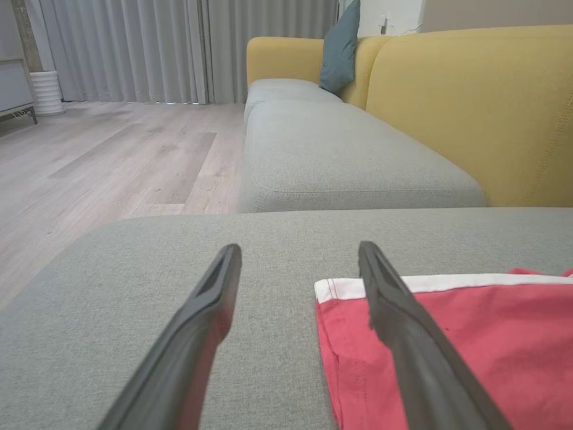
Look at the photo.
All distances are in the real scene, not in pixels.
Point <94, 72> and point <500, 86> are 3899 mm apart.
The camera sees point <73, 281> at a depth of 322 mm.
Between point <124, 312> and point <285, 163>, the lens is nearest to point <124, 312>.
